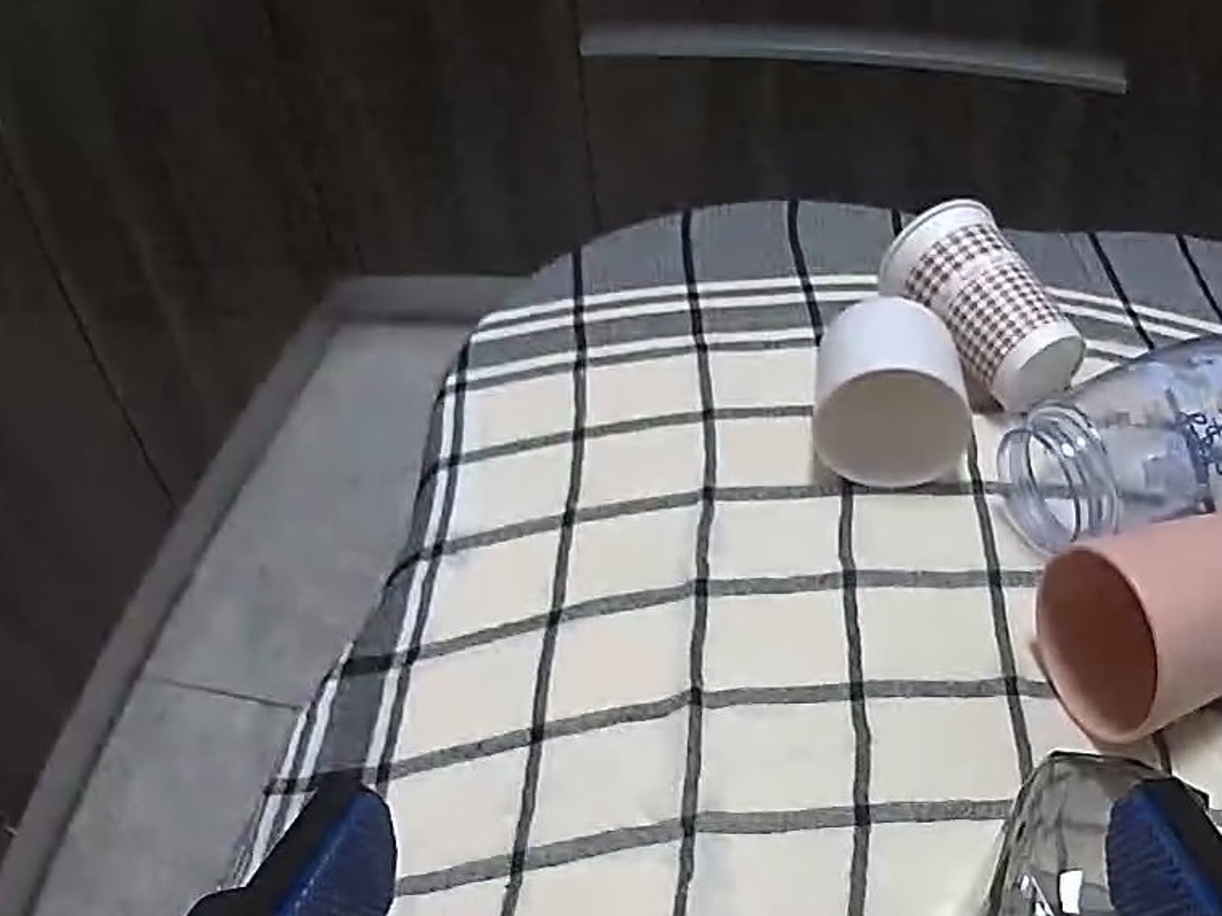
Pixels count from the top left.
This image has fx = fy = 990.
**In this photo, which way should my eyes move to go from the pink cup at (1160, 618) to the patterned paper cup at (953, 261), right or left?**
Left.

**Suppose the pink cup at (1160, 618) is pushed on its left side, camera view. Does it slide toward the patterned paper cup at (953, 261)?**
No.

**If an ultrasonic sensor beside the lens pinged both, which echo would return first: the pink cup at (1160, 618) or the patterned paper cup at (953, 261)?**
The pink cup.

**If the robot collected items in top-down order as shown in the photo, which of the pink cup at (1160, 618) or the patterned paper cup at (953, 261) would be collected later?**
The pink cup.

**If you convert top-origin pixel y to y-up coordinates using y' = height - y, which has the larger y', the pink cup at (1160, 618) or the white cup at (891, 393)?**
The white cup.

